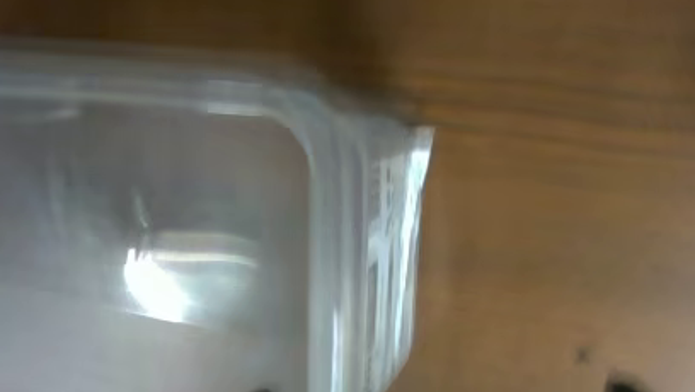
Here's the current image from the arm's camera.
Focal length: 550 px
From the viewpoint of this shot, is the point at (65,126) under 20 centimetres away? No.
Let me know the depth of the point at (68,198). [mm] Approximately 326 millimetres.
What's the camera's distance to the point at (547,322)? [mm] Approximately 221 millimetres.
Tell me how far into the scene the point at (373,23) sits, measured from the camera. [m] Approximately 0.234 metres.
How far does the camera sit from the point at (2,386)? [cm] Approximately 37.9 centimetres.
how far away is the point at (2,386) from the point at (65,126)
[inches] Approximately 7.2 inches.
